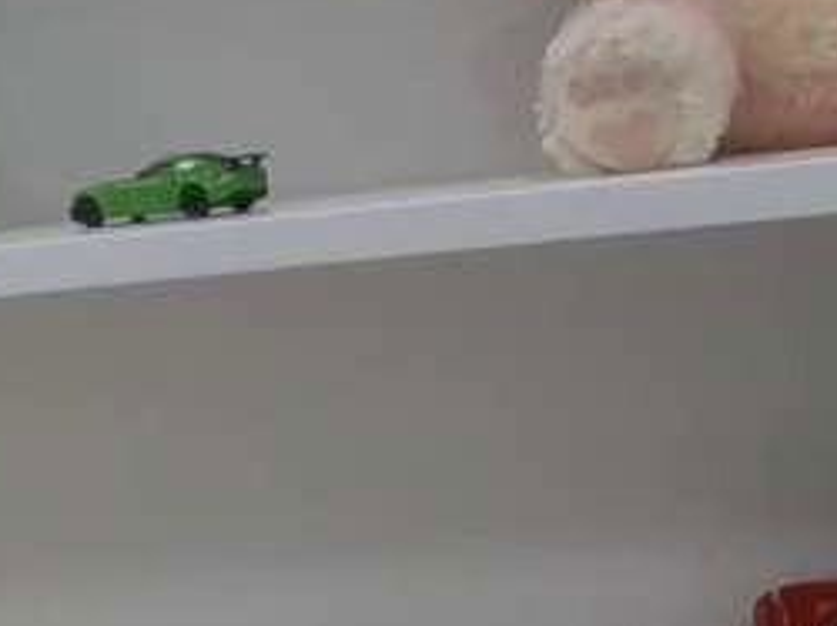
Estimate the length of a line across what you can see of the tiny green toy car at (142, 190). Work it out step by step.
Physical size ≈ 7.7 cm
Edges: (76, 197), (266, 178)
Size in the image = sqrt((266 - 76)^2 + (197 - 178)^2) = 191 px
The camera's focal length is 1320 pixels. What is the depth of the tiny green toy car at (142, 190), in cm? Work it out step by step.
Depth = focal length * physical size / size in the image = 1320 * 7.7 / 191 = 53.2 cm
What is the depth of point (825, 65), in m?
0.511
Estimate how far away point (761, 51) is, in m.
0.515
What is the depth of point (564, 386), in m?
0.697
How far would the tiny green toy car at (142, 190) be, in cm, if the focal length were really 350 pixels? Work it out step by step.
Depth = focal length * physical size / size in the image = 350 * 7.7 / 191 = 14.1 cm
